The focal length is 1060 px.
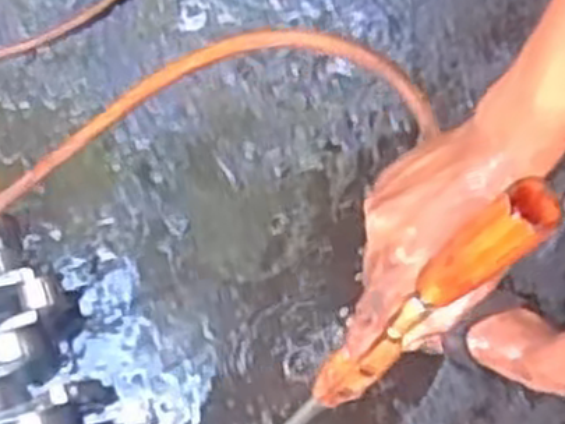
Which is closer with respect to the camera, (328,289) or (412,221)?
(412,221)

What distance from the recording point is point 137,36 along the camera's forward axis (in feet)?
4.735

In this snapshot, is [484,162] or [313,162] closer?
[484,162]

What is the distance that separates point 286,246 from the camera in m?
1.388

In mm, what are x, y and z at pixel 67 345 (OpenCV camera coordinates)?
(-279, 173, 1364)

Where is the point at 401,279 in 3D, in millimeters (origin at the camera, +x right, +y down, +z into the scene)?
(65, 37, 590)

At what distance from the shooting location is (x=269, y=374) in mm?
1369

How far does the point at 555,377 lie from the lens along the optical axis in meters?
1.276

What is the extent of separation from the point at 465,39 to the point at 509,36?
0.211 feet

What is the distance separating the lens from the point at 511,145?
577 millimetres

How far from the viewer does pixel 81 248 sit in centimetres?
137.2

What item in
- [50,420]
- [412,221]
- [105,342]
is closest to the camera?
[412,221]

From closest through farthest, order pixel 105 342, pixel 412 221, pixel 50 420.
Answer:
pixel 412 221 → pixel 50 420 → pixel 105 342

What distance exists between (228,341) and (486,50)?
21.23 inches

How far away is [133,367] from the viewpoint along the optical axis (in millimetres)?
1357

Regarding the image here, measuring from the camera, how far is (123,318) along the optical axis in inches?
53.71

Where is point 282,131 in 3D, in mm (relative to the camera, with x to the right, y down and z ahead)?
(0, -106, 1418)

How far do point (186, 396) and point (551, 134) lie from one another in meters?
0.877

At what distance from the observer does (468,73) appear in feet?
4.838

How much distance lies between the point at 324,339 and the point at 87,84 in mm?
466

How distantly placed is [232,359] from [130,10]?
19.28 inches

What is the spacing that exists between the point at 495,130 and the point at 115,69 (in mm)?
934

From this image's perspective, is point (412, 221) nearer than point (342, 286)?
Yes
